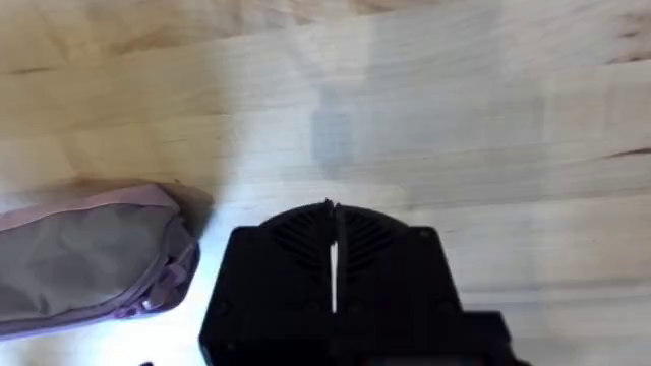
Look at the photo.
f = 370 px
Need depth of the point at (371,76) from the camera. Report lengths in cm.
22.8 cm.
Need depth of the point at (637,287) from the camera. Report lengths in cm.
30.0 cm.
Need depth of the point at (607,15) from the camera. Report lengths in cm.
19.8 cm.
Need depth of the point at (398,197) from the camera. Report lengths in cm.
27.5 cm.
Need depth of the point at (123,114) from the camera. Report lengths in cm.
26.0 cm.
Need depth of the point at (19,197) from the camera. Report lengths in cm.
31.3 cm.
